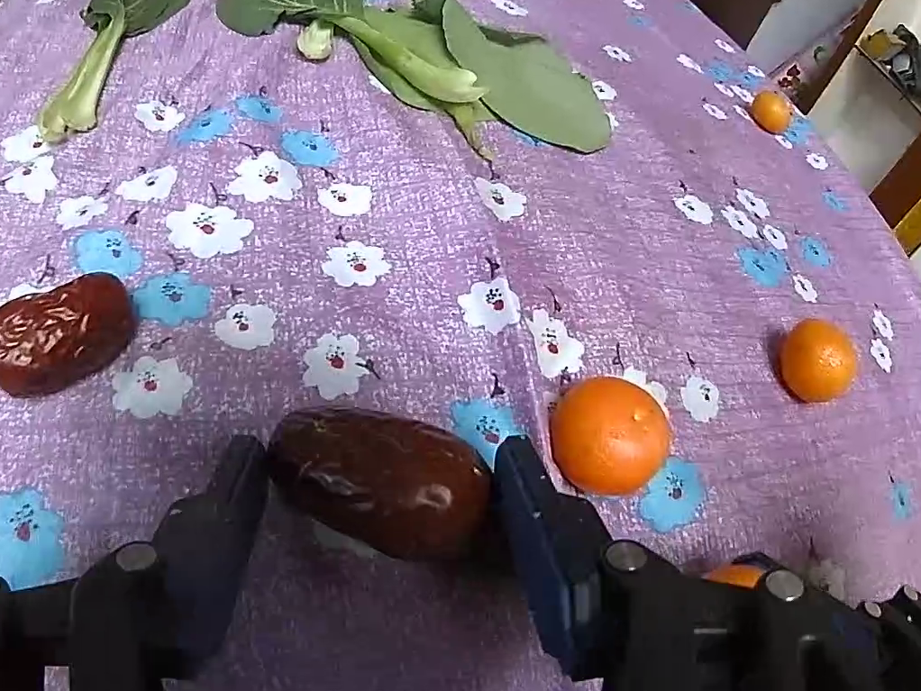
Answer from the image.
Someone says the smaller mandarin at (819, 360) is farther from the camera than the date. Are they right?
yes
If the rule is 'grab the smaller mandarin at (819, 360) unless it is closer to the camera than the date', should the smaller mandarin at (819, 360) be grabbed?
yes
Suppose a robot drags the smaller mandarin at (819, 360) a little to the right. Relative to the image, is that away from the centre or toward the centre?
away from the centre
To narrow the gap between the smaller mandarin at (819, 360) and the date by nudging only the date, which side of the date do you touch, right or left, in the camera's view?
left
